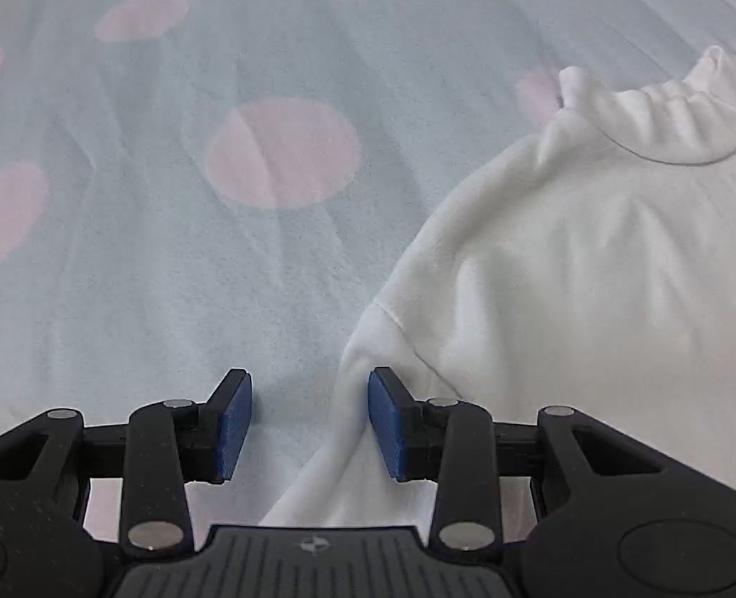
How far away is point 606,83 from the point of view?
251 mm

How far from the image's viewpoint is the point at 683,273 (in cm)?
18.5

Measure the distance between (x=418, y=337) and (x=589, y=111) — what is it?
0.138m

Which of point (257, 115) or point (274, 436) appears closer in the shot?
point (274, 436)

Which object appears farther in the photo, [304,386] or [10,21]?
[10,21]

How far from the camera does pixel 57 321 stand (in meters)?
0.185

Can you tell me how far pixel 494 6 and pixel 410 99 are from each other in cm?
11.8

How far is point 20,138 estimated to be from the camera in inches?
9.72

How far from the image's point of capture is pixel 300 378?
0.171 m

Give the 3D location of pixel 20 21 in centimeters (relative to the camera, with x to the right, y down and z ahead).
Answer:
(-29.0, -23.3, 33.7)

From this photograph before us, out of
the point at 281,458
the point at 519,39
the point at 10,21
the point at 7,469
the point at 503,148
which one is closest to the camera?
the point at 7,469

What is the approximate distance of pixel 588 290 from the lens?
0.182m

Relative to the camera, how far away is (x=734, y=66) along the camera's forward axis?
0.780 feet

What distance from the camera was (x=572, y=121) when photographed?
0.217 meters

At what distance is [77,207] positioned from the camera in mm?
216

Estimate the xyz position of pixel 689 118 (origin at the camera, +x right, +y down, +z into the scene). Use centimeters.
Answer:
(16.4, -8.5, 22.2)

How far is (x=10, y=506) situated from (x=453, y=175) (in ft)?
0.636

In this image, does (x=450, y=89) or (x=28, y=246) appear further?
(x=450, y=89)

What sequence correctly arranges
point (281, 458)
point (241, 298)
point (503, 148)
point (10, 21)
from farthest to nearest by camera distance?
point (10, 21), point (503, 148), point (241, 298), point (281, 458)

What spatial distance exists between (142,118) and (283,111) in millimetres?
76

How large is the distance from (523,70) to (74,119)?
24.5cm

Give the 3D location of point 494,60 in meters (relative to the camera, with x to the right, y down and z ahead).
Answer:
(0.070, -0.126, 0.261)

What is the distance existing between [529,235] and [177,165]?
15.4 centimetres
